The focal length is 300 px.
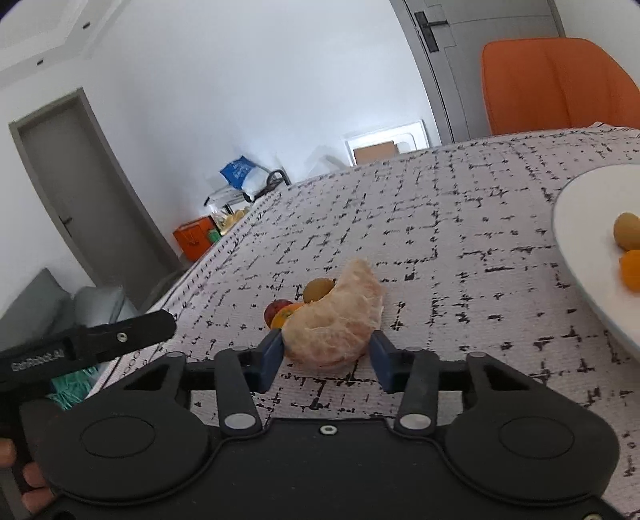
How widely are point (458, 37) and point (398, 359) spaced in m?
1.629

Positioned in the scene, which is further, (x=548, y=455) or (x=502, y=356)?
(x=502, y=356)

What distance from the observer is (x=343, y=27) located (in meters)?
1.208

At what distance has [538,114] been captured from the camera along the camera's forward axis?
0.465 metres

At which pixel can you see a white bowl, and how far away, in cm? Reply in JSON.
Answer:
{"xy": [580, 224], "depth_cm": 14.1}

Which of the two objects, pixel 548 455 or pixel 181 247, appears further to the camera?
pixel 181 247

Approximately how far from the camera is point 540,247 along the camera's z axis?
175 millimetres

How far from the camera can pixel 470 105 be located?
4.164ft

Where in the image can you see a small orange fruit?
[286, 313]

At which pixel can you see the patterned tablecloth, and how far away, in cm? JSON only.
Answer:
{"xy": [460, 224], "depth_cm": 22.9}

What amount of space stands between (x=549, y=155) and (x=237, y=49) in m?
1.842

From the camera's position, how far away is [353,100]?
4.836 feet

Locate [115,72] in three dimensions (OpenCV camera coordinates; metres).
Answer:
(-1.765, -1.592, 1.601)

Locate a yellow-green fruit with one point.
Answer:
[317, 289]

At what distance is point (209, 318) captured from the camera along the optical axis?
10.60 inches

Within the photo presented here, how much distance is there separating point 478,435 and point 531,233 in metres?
0.197

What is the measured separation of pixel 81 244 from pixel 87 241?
0.059 m

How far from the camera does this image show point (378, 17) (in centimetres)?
112.2

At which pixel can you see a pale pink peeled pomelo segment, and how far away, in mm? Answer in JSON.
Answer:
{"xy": [334, 320], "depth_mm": 161}

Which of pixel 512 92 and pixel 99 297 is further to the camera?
pixel 99 297

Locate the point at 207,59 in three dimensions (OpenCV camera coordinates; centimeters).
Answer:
(-79.1, -132.8, 148.6)

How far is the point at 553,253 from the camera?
165mm
